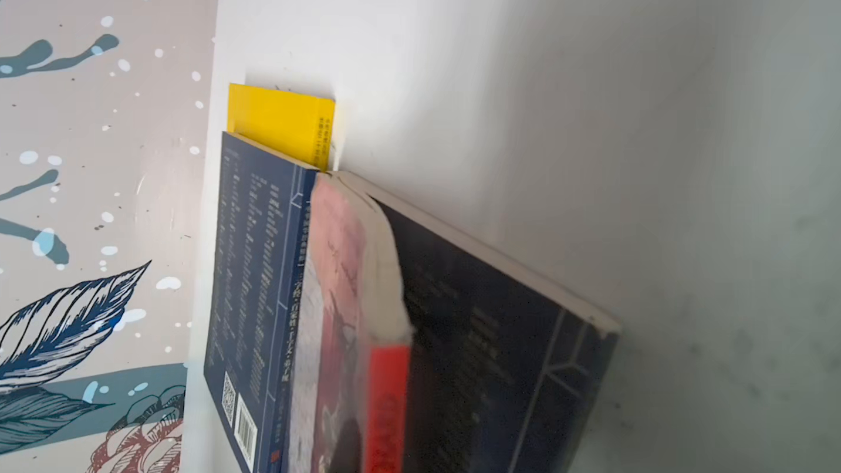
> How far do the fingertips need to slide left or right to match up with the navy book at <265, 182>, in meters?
Left: 0.062 m.
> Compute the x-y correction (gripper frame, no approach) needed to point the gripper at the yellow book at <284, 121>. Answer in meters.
Left: 0.052 m and up: 0.031 m.
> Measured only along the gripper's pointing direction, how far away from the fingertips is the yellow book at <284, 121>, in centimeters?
15.9 cm.
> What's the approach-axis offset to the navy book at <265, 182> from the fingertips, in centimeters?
14.1 cm.
